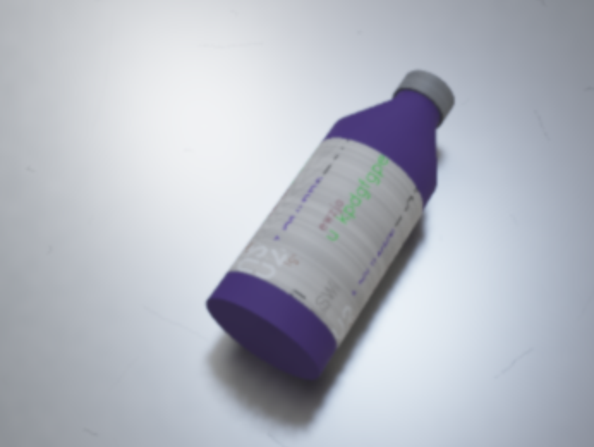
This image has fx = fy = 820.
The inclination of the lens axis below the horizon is 62°.
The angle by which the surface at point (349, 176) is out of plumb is 87°.
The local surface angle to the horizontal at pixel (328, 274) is 29°.
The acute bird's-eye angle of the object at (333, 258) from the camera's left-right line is 58°.
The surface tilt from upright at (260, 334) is 0°.
